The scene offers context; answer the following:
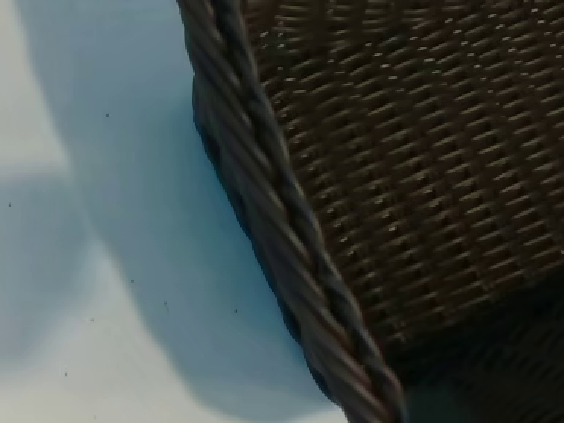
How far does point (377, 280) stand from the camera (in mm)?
337

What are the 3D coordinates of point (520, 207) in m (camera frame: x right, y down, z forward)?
(0.109, -0.002, 0.356)

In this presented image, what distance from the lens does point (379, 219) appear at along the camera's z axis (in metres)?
0.34

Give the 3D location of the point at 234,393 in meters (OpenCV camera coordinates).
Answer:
(-0.019, 0.075, 0.331)

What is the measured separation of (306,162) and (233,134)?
0.11m

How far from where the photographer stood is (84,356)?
1.037 feet

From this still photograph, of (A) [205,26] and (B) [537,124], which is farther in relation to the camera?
(B) [537,124]

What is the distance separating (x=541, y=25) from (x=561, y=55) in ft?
0.06

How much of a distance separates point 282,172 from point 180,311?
0.12m

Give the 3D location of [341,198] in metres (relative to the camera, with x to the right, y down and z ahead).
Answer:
(0.026, -0.006, 0.342)

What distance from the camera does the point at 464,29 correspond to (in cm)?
36.8

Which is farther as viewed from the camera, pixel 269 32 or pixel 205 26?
pixel 269 32

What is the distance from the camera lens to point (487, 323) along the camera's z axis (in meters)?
0.34

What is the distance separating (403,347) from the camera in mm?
332

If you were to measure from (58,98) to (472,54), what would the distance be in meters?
0.19

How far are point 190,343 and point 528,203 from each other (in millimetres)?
163

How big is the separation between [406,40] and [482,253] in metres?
0.10

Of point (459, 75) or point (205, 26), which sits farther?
point (459, 75)

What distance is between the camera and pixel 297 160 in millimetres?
344

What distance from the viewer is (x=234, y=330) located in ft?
1.10

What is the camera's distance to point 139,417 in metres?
0.32
